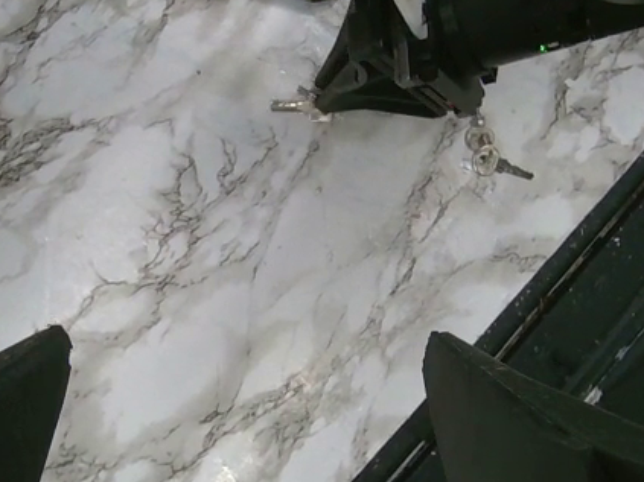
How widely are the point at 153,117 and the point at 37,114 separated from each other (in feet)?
0.235

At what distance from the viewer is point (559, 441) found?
0.084 metres

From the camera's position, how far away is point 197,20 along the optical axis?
0.383 meters

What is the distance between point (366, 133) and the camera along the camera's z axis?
0.404 m

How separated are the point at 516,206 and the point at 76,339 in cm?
30.7

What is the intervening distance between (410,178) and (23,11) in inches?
10.57

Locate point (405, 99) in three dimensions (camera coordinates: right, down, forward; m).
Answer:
(0.047, -0.080, 0.350)

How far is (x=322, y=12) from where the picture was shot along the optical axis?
39.9cm

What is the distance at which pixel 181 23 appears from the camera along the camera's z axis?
1.250 feet

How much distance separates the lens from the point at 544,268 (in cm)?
42.8

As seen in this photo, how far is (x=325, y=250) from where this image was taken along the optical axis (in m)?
0.397

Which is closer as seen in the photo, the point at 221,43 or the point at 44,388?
the point at 44,388

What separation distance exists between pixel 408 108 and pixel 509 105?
10.0 centimetres

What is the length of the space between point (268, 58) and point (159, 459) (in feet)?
0.888

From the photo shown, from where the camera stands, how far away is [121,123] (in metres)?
0.372

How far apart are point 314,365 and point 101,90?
0.224m

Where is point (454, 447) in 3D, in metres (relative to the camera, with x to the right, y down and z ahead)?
(0.028, 0.044, 0.128)

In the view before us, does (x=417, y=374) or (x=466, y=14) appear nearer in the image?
(x=466, y=14)

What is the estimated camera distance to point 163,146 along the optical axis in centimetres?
37.7

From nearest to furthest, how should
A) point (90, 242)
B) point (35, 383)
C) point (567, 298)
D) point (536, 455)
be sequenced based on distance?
point (536, 455), point (35, 383), point (90, 242), point (567, 298)

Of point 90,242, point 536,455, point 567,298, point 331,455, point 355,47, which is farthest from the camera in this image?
point 567,298

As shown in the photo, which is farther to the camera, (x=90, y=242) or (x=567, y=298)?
(x=567, y=298)

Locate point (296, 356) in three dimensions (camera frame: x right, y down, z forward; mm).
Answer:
(-18, 77, 391)
